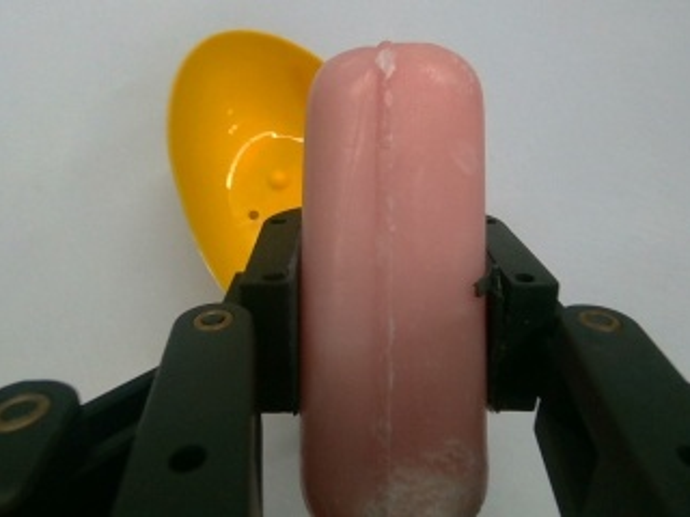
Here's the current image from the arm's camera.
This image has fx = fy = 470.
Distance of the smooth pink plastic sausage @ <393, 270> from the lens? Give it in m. Its depth is about 0.075 m.
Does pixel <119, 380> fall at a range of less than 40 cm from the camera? Yep.
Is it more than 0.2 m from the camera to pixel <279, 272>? Nope.
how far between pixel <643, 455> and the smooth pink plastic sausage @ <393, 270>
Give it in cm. Around 4.0 cm, point to point.
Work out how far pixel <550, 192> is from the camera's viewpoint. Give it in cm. I'd estimate 21.8 cm.
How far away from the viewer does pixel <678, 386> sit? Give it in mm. Around 61 mm.
